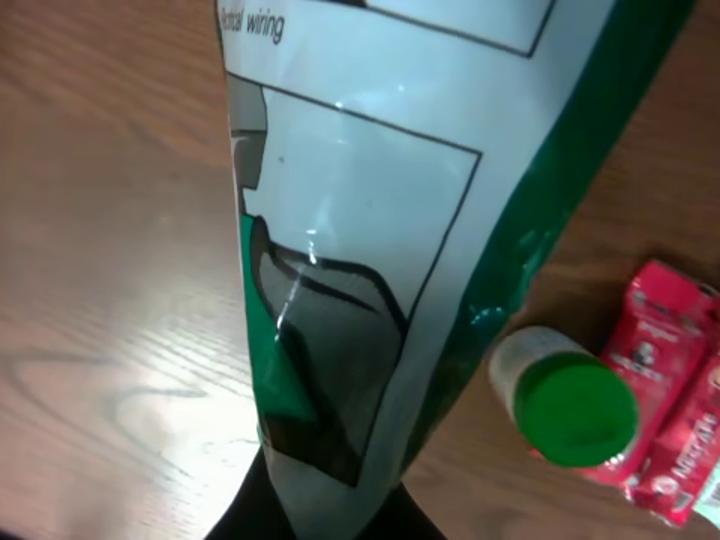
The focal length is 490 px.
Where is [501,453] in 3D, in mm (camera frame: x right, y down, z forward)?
(111, 145, 397)

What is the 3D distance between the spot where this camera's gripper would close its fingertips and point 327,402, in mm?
36

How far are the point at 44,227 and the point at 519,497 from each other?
441 millimetres

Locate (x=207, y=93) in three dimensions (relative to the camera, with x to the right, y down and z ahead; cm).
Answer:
(-11.4, -13.2, 35.3)

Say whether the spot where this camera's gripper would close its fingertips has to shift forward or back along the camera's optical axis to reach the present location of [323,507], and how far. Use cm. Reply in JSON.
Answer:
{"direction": "back", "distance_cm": 3.6}

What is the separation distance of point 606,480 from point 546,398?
123mm

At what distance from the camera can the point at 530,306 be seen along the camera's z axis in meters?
0.378

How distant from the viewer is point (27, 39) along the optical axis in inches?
13.62

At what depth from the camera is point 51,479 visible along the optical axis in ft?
1.332

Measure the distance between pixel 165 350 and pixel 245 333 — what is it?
0.069 m

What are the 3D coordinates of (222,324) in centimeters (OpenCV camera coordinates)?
(-11.0, 4.4, 38.2)

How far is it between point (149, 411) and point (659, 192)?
42.6 centimetres

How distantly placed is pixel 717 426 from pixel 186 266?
15.34 inches

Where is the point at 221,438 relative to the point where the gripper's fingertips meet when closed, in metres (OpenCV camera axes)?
(-0.106, 0.107, 0.303)

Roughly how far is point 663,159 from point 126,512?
0.511m

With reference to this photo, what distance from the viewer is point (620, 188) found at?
1.192ft

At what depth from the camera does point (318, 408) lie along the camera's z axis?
0.064m

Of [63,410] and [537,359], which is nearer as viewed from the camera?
[537,359]

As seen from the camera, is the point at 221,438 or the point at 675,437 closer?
the point at 675,437

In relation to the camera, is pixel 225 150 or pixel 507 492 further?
pixel 507 492

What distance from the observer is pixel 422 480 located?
1.314 feet

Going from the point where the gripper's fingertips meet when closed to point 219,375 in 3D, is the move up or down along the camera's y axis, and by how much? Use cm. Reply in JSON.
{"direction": "down", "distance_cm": 5.2}

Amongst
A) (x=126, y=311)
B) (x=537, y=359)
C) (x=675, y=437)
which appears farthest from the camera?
(x=126, y=311)

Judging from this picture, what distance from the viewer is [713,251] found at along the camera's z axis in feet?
1.215

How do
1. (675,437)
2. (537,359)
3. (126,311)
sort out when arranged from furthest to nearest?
(126,311) > (675,437) > (537,359)

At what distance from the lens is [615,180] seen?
14.27 inches

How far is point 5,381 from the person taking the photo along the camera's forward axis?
39.2cm
